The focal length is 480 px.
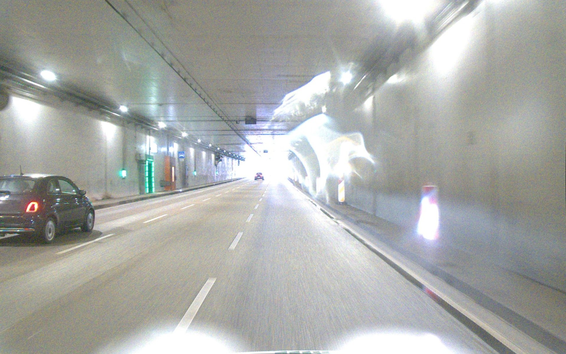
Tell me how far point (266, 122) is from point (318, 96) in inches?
480

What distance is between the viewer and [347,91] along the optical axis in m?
22.1

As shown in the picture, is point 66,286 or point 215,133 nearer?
point 66,286

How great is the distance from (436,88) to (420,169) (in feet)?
6.76

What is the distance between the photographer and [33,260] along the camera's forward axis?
850 centimetres

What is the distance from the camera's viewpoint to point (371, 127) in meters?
17.6

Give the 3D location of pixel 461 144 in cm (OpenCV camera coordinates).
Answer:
(332, -54, 910)

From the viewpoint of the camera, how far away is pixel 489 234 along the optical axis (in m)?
7.87

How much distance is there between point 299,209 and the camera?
20993 mm

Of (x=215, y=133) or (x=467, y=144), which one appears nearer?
(x=467, y=144)

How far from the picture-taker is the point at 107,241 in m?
10.9

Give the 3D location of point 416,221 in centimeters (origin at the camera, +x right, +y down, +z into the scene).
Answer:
(324, 114, 1195)

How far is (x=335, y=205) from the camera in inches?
852

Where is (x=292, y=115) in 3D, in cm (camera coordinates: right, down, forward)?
(34, -370, 3175)

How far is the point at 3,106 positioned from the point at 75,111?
275 inches

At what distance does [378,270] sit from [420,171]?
4.49 meters

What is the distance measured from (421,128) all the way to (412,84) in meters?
1.31

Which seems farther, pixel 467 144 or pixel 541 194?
pixel 467 144

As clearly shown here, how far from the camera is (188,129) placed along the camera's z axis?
40.5 metres

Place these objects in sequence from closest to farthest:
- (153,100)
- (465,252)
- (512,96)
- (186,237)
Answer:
(512,96)
(465,252)
(186,237)
(153,100)

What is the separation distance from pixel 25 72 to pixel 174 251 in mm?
11552

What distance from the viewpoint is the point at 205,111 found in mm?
28744

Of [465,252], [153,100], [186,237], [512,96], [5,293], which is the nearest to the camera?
[5,293]
